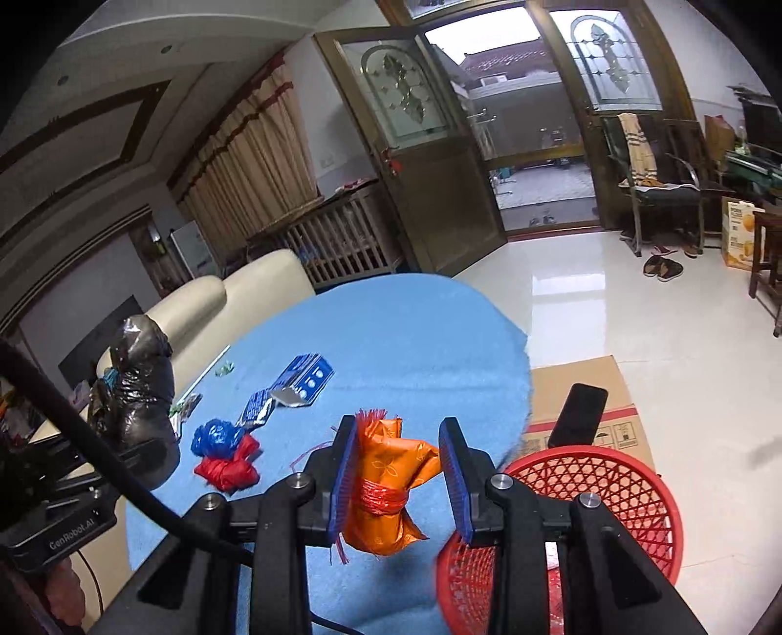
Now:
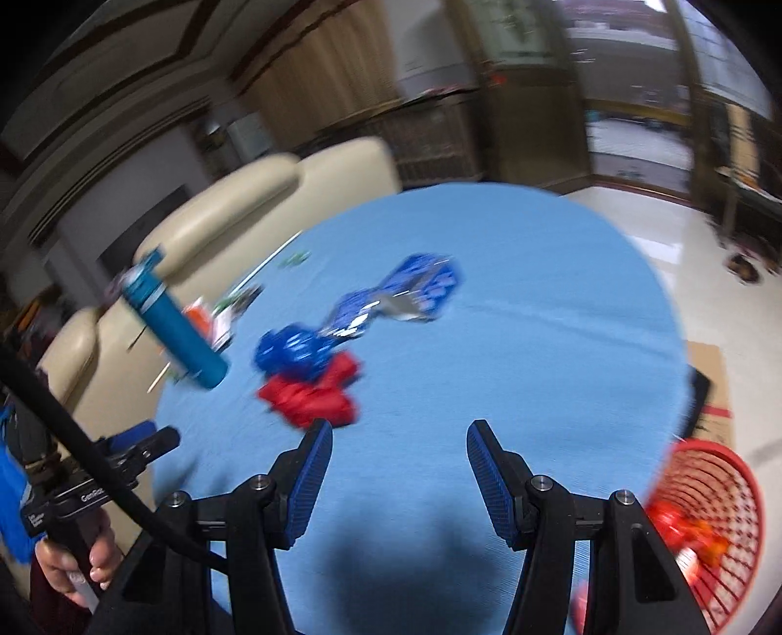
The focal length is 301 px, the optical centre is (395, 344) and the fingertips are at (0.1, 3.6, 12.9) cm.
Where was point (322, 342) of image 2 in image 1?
[236, 430]
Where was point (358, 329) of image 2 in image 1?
[262, 419]
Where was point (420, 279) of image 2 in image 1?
[299, 375]
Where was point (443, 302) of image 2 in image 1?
[318, 390]
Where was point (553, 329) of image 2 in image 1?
[396, 393]
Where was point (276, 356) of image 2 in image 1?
[204, 442]
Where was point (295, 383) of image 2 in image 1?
[216, 460]
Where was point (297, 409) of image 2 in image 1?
[217, 477]
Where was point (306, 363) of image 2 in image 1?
[224, 446]
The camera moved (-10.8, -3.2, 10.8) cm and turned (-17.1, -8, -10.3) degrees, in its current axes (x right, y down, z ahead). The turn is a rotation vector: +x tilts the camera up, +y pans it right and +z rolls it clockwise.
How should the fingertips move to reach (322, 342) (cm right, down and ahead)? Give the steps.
Same point in image 1: (236, 430)
Lens distortion: too large to triangulate
Depth ≈ 31.1 cm
Right of the camera ≈ -7.7 cm
Down from the camera ≈ -0.1 cm
Offset = (right, down, depth) - fingertips = (-7.7, -0.1, 31.1) - (0.1, 3.6, 12.9) = (-7.8, -3.7, 18.2) cm
Between the fingers? no
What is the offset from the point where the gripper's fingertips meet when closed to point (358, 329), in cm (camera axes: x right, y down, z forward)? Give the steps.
Same point in image 1: (262, 419)
Lens distortion: too large to triangulate
Depth ≈ 36.1 cm
Right of the camera = (x - centre x) * depth / focal length = (358 - 395) * 36.1 / 301 = -4.4 cm
Down from the camera = (y - centre y) * depth / focal length = (329 - 344) * 36.1 / 301 = -1.8 cm
Offset = (right, down, depth) - fingertips = (-4.4, -1.8, 36.1) - (0.1, 3.6, 12.9) = (-4.5, -5.4, 23.2) cm
Between the fingers? no
